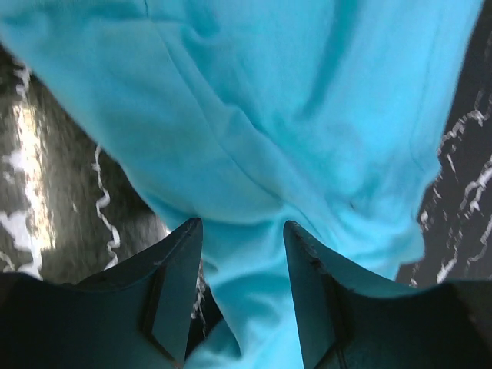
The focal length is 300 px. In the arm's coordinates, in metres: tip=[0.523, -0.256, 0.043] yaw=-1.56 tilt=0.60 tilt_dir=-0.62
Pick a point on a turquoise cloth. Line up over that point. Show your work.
Turquoise cloth: pixel (250, 115)
Where the gripper would land: (238, 219)
Error right in the picture ≈ 0.009 m
Error up in the picture ≈ 0.052 m
Picture right, in the arm's axes = (cos(yaw), sin(yaw)) = (cos(-1.56), sin(-1.56)) = (0.011, -1.000)
Picture up, in the arm's axes = (-sin(yaw), cos(yaw)) = (1.000, 0.011)
Move = error right × picture right + error up × picture up = 0.009 × (0.011, -1.000) + 0.052 × (1.000, 0.011) = (0.052, -0.008) m
Goal = tip + move = (0.523, -0.256) + (0.052, -0.008) = (0.575, -0.264) m
Distance to move = √(0.052² + (-0.008)²) = 0.053 m
Lined up to begin with (within 0.02 m)? 0.053 ≥ 0.02, so no
